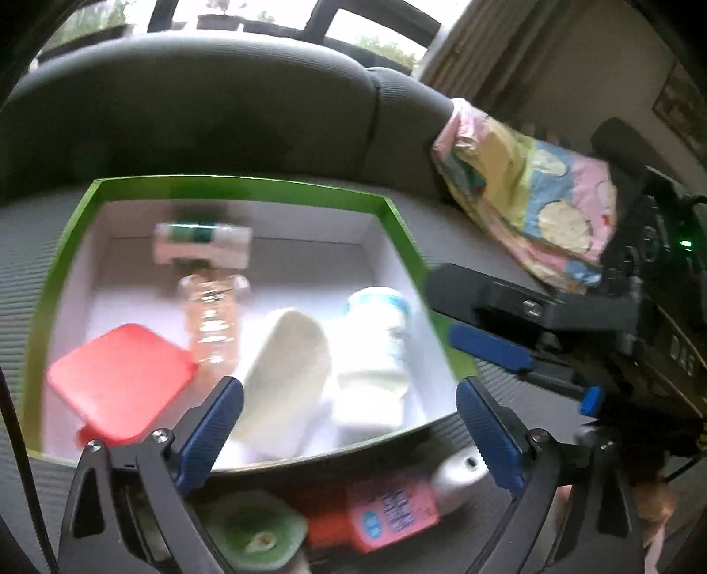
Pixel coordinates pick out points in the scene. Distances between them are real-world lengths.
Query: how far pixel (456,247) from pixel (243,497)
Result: about 430 millimetres
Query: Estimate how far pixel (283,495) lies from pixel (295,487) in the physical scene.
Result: about 8 millimetres
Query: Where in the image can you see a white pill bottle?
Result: (376,353)
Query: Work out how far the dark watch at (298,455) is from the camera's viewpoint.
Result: can't see any dark watch
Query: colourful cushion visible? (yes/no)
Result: yes
